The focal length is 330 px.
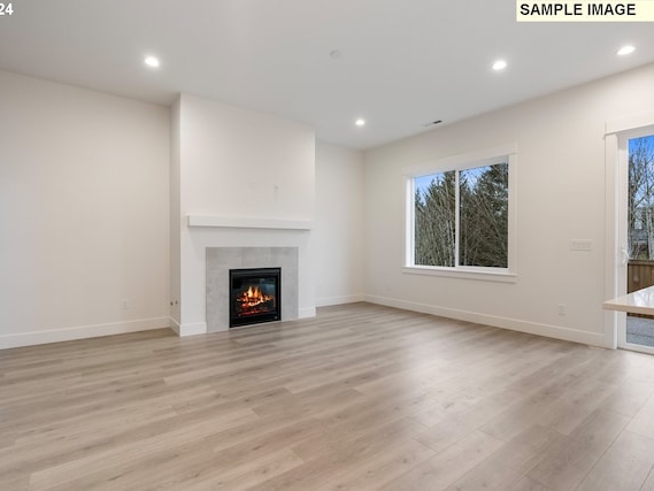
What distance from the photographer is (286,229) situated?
4.88 meters

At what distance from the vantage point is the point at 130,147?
4.23 metres

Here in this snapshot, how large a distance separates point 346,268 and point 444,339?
275cm

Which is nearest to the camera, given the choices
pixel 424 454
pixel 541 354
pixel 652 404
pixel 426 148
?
pixel 424 454

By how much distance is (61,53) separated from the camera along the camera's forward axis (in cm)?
319

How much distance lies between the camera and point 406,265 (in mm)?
5777

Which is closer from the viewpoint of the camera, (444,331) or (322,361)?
(322,361)

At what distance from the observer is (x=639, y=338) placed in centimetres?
358

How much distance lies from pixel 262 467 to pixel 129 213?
3.68m

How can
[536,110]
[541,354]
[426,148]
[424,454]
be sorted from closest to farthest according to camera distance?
1. [424,454]
2. [541,354]
3. [536,110]
4. [426,148]

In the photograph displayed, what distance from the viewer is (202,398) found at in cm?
242

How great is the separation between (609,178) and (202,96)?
4741 millimetres

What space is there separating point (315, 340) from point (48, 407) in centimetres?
236

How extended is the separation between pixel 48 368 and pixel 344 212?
15.4 ft

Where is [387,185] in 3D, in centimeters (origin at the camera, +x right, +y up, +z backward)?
(113, 110, -610)

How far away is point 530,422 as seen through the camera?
208cm

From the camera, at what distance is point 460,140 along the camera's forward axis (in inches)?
194

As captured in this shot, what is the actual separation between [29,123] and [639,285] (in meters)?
6.80

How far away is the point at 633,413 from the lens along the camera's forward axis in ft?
7.15

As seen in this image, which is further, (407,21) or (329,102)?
(329,102)

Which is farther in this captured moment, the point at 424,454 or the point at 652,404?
the point at 652,404

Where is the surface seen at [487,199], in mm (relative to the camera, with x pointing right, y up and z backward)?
(2347, 668, -4814)

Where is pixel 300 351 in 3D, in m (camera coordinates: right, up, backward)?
(-0.27, -1.11, -3.47)
